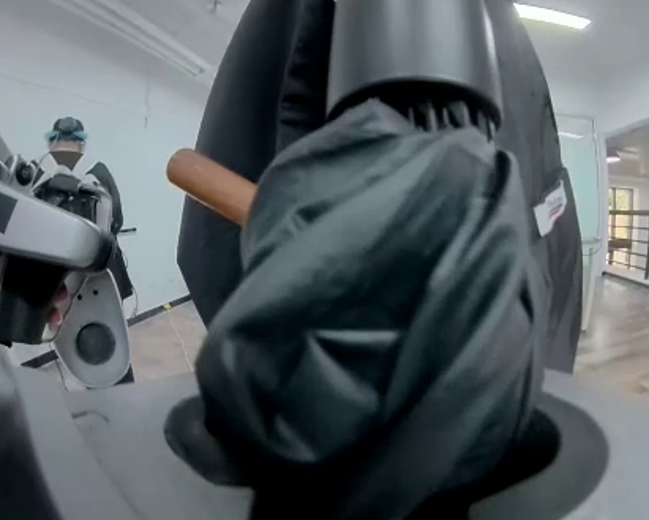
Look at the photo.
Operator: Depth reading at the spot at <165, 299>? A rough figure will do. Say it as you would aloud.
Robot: Nine feet
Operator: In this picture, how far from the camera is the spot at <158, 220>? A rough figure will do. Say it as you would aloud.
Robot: Eight feet
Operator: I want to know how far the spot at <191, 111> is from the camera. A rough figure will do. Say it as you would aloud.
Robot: Ten feet
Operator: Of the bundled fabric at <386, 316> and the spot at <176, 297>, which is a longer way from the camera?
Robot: The spot at <176, 297>
